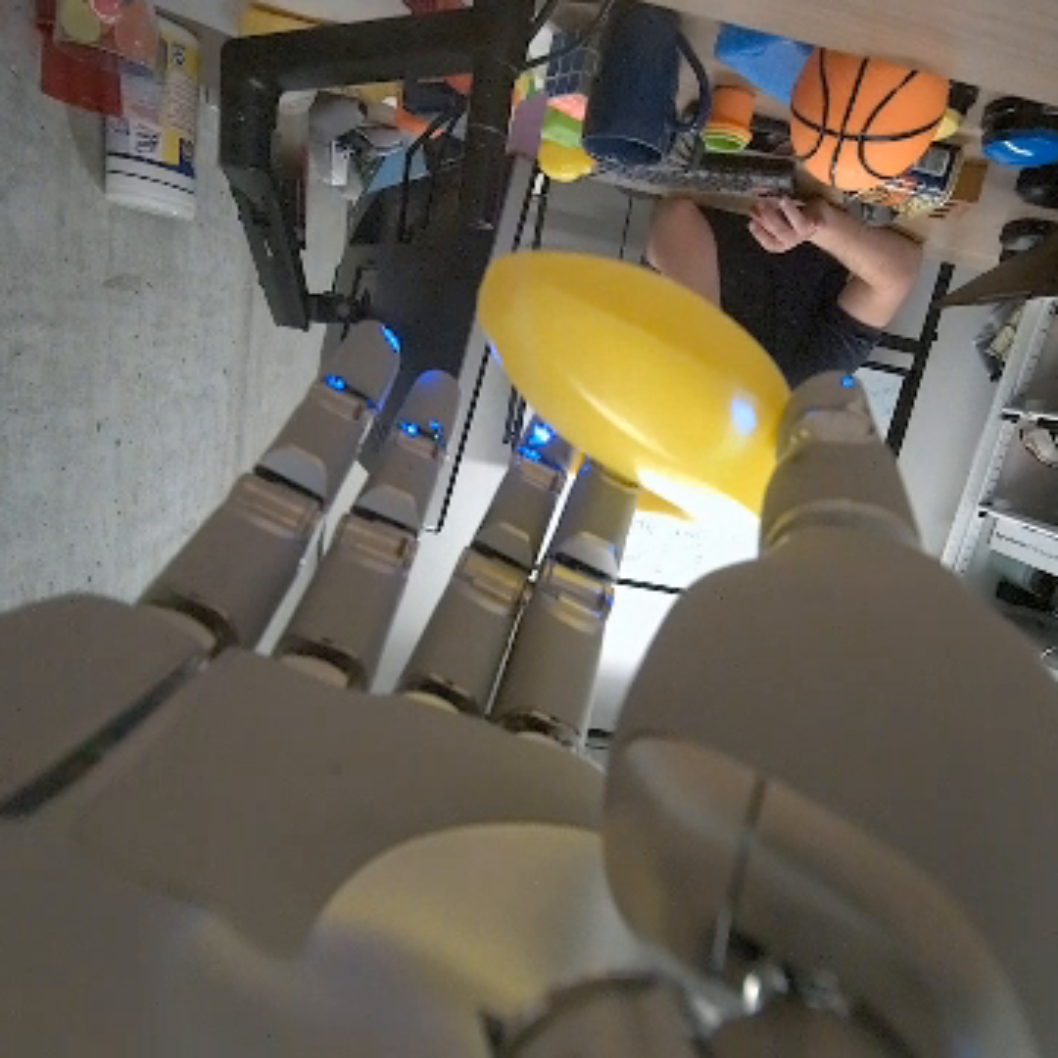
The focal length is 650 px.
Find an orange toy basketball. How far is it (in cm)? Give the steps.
Position in the image: (865, 101)
Endpoints: (792, 106), (931, 143)
Size in the image = sqrt((931 - 792)^2 + (143 - 106)^2) = 144 px
Real size: about 10.7 cm
Depth = focal length * real size / size in the image = 650 * 10.7 / 144 = 48.3 cm
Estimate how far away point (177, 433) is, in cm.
117.9
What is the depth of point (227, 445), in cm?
140.4
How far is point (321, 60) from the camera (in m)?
0.536
